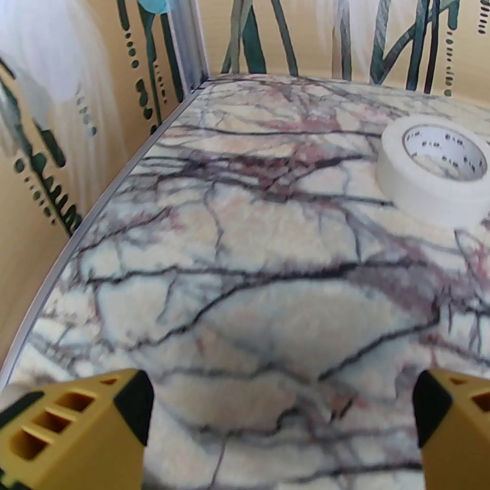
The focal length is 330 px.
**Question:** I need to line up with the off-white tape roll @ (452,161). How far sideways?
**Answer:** right by 17.9 centimeters

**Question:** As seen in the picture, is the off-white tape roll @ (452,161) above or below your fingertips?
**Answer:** above

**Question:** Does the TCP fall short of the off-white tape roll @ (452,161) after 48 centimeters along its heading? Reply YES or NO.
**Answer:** NO

